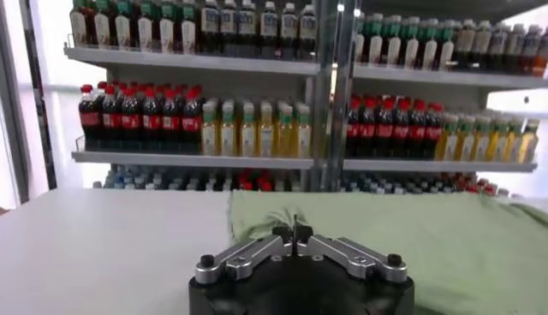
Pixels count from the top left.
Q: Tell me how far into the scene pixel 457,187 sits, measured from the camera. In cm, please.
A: Pixel 457,187 sits about 127.8 cm away.
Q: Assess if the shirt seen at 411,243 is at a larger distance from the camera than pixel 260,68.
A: No
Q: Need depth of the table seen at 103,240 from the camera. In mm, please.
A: Somewhere near 374 mm.
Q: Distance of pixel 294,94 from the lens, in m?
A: The depth is 1.406 m.
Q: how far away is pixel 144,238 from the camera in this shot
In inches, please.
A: Estimated at 15.1 in.
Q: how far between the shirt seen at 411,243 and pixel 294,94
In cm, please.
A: Roughly 110.0 cm.
